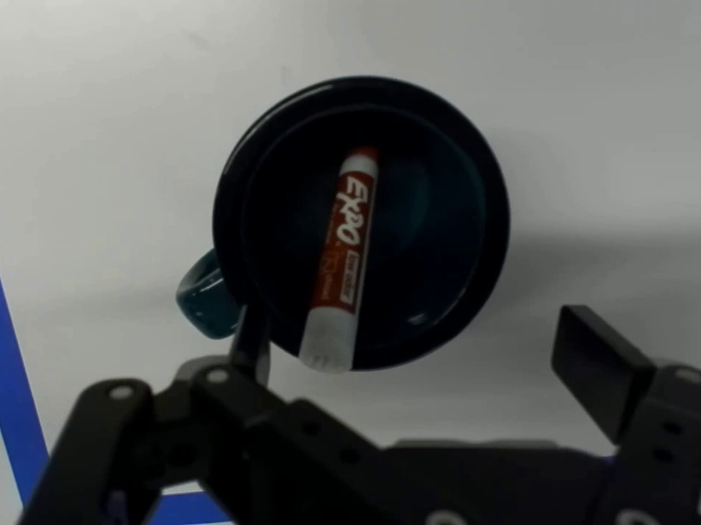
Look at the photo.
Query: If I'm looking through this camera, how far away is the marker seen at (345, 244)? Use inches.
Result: That's 7.7in.
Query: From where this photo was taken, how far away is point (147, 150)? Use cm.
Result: I'd estimate 25.7cm.
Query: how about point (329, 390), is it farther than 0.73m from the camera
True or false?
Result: False
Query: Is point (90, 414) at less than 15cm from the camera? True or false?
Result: True
